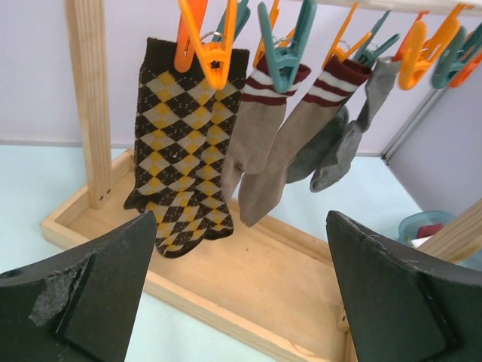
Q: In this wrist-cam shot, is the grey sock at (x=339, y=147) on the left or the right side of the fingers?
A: Right.
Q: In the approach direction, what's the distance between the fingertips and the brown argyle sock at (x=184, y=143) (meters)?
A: 0.149m.
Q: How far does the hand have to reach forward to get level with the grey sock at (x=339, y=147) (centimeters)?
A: 21.3cm.
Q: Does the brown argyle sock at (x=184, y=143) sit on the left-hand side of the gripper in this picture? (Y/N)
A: Y.
